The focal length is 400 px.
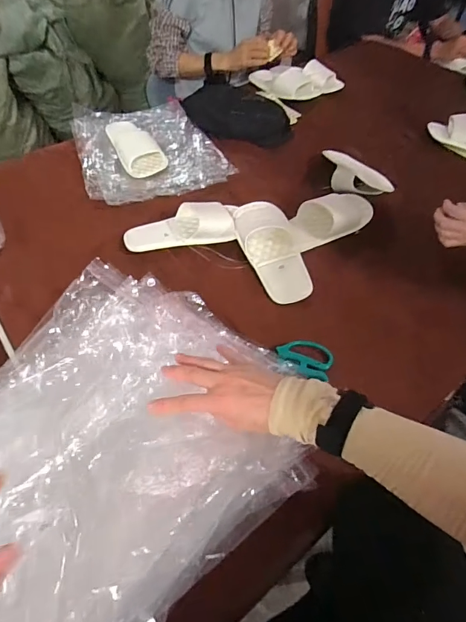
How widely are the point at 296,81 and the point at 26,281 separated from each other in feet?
2.962

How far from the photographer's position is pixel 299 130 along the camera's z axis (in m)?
1.027

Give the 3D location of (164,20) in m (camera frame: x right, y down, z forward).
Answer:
(-0.196, -0.831, 1.157)

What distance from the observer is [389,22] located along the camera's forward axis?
5.602ft

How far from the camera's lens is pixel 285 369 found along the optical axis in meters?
0.572

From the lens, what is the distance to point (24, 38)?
1835 mm

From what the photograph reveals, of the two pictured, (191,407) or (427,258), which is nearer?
(191,407)

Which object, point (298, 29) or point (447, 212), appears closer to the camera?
point (447, 212)

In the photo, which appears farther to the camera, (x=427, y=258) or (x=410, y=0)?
(x=410, y=0)

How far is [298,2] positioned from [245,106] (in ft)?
4.255

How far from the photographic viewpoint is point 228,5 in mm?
1187

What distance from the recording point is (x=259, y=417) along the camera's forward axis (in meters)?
0.420

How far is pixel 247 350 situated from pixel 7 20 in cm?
206.3

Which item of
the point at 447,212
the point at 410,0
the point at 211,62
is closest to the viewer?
the point at 447,212

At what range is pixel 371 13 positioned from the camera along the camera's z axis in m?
1.698

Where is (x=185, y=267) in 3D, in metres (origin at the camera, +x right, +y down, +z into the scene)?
(-0.086, -0.078, 0.735)

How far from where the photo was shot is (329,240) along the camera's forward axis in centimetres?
76.2

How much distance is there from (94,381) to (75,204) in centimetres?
41.6

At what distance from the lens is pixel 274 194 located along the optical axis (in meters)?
0.853

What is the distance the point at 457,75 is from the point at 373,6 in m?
0.676

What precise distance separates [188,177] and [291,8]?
158.3cm

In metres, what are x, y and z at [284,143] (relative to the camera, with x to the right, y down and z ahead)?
(0.126, -0.410, 0.990)

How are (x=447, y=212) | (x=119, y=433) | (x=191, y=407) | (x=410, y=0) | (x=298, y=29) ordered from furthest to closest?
(x=298, y=29) > (x=410, y=0) > (x=447, y=212) > (x=119, y=433) > (x=191, y=407)
